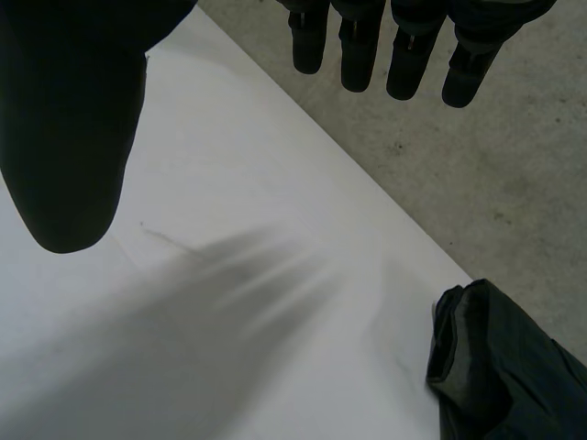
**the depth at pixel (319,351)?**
Looks like 258mm.

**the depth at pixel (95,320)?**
Looks like 176mm.

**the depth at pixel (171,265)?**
Looks like 231mm.

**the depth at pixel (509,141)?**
Looks like 571mm.

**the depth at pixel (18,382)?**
Looks like 141mm.

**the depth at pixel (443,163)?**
Looks like 625mm.

